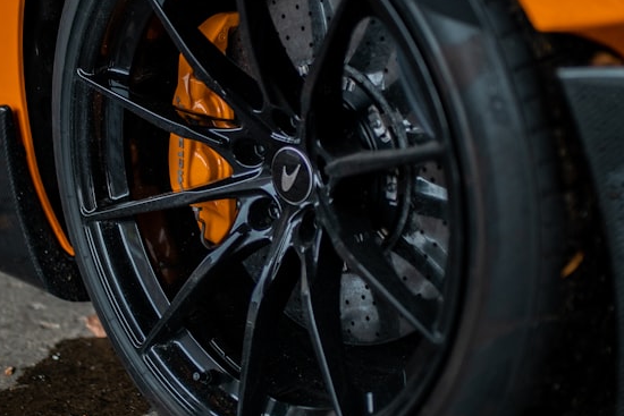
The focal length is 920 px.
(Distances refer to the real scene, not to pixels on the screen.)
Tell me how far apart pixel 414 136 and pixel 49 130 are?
2.43 feet

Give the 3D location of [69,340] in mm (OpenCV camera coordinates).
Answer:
(-545, 299, 2051)

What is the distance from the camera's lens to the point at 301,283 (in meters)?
1.35

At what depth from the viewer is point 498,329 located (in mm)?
1084

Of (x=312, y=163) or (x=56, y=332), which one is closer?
(x=312, y=163)

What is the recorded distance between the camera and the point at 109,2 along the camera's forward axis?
1479 mm

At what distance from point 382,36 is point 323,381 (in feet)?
1.70

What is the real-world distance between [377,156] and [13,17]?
30.5 inches

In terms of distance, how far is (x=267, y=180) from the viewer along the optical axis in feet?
4.50

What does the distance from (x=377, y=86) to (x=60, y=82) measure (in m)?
0.58

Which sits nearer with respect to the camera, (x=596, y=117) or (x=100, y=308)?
(x=596, y=117)

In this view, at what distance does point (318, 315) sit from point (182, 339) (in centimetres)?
35

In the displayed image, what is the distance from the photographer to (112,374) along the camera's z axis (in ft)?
6.27

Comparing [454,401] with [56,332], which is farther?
[56,332]

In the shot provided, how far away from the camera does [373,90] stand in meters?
1.37

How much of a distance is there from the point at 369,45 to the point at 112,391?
2.97 feet

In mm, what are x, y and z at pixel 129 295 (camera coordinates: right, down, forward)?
(-321, 154, 1607)

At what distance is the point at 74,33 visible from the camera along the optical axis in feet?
5.01

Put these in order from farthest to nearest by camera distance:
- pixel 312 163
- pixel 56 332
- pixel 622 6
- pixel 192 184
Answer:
1. pixel 56 332
2. pixel 192 184
3. pixel 312 163
4. pixel 622 6

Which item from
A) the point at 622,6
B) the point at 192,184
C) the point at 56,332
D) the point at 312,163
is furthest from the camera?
the point at 56,332

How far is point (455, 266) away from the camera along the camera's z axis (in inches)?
44.1

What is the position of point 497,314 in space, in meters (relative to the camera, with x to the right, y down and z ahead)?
(0.21, 0.12, 1.08)

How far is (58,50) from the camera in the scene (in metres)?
1.57
